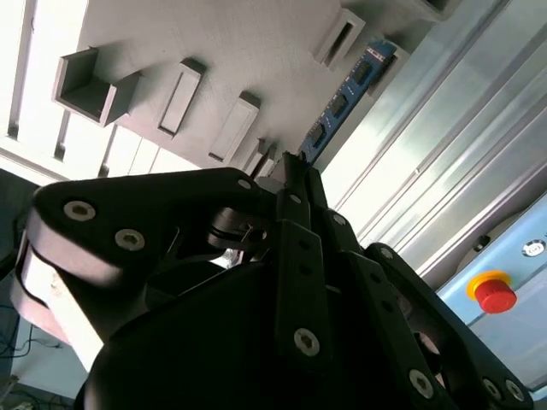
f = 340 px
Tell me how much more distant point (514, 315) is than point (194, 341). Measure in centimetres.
around 26.0 cm
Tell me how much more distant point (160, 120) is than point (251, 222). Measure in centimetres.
around 14.1 cm
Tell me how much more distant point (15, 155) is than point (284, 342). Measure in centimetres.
around 23.8 cm
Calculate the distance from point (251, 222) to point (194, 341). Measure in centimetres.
around 5.6 cm
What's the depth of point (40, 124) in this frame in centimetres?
around 28.2 cm
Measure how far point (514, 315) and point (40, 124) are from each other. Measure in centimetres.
around 46.6 cm
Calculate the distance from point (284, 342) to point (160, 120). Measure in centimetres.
around 22.9 cm
